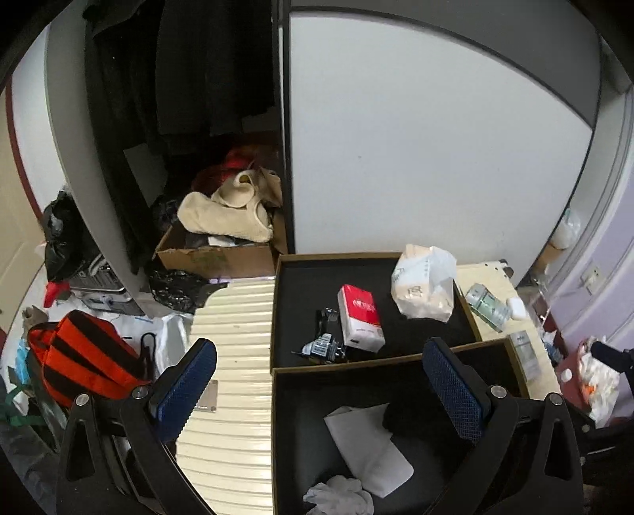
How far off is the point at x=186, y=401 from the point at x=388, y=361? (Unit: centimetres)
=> 22.0
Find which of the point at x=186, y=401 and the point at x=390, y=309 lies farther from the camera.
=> point at x=390, y=309
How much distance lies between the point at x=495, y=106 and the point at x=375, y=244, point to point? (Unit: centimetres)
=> 35.4
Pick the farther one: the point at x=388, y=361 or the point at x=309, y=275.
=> point at x=309, y=275
